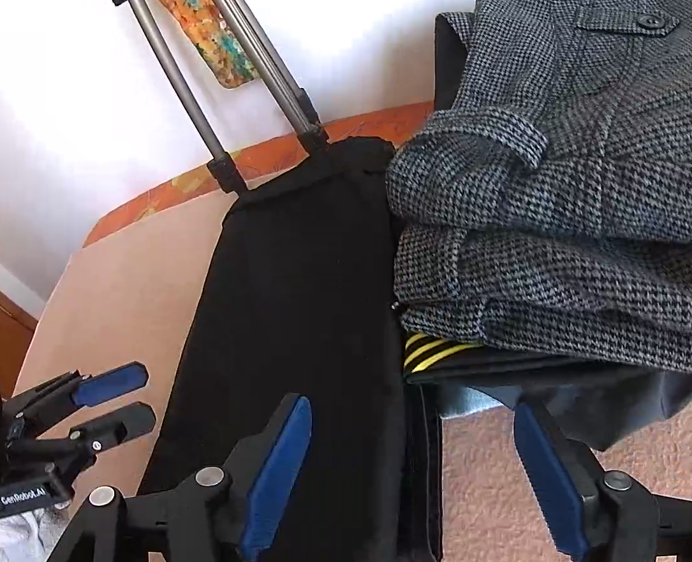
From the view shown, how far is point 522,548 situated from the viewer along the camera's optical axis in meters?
0.134

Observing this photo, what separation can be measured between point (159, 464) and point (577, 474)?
22.3cm

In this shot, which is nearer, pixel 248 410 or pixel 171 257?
pixel 248 410

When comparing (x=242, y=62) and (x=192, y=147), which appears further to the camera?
(x=192, y=147)

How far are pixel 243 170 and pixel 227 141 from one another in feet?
0.172

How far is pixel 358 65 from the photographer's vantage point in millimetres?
345

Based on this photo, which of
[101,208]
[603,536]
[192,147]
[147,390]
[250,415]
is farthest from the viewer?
[101,208]

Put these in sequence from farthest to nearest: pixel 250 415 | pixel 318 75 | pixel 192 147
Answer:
1. pixel 192 147
2. pixel 318 75
3. pixel 250 415

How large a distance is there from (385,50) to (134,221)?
446 mm

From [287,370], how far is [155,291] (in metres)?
0.257

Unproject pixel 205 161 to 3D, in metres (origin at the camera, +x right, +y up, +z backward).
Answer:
(-0.195, 0.161, -0.495)

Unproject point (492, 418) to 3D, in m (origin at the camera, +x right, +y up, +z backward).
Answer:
(0.070, -0.067, -0.174)

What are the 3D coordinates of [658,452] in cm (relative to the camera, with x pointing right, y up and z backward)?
(14.2, -8.0, -12.6)

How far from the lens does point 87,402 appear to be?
0.190 m

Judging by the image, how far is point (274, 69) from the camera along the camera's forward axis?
1.122 feet

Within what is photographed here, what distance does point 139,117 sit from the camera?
44.6cm

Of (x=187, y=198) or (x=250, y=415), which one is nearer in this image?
(x=250, y=415)

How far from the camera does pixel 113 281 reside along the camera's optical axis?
461 mm

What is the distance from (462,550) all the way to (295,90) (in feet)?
1.323

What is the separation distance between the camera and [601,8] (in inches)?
6.19

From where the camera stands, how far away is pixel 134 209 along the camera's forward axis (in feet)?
1.892

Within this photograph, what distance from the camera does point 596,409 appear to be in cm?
13.4

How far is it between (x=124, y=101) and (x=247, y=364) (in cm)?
43.1
